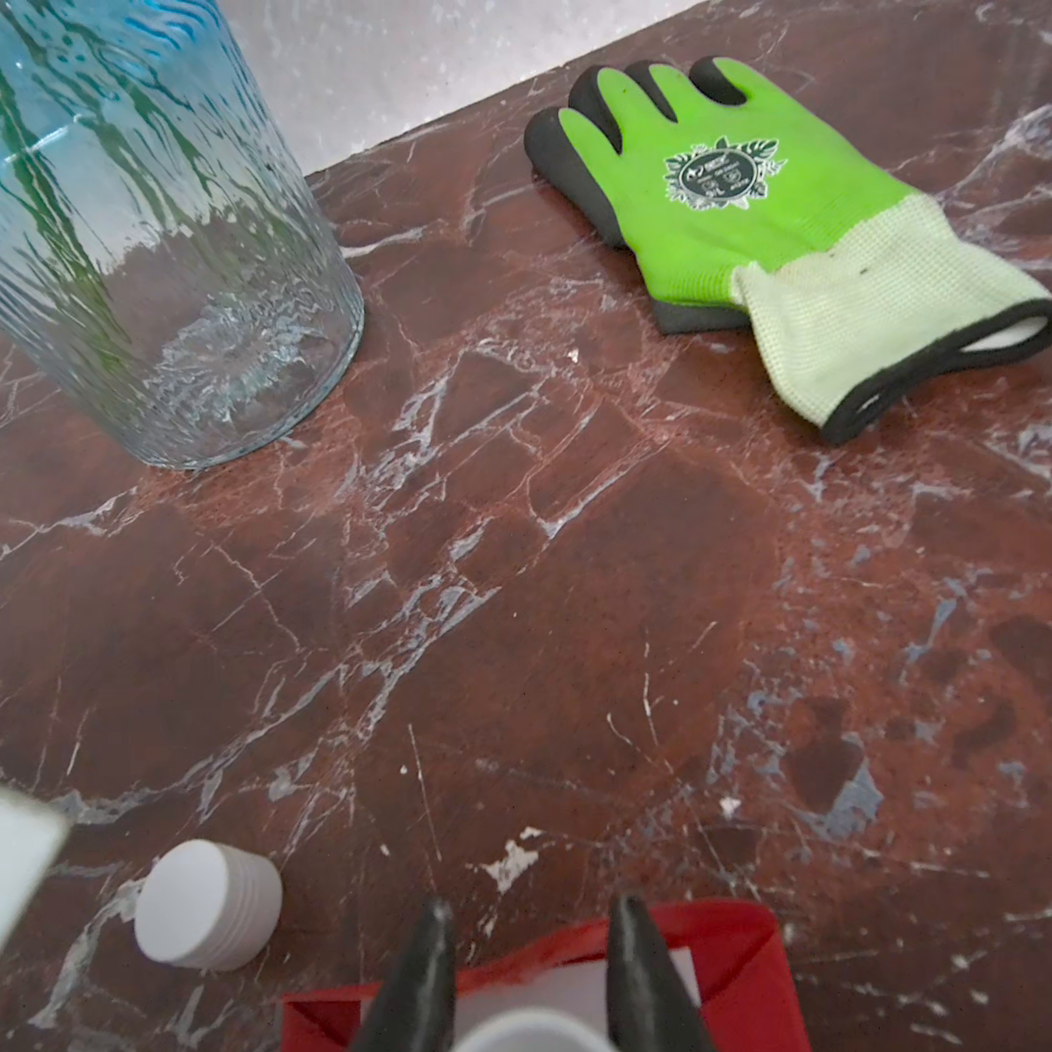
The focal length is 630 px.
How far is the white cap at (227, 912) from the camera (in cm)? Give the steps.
Real size ≈ 3.0 cm
Endpoints: (142, 890), (274, 925)
Size in pixels = √((274 − 142)² + (925 − 890)²) = 137 px
Distance from the camera = focal length × real size / size in pixels = 630 × 3.0 / 137 = 13.8 cm
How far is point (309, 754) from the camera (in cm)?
17.8
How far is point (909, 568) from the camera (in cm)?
16.1
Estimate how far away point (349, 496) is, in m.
0.229
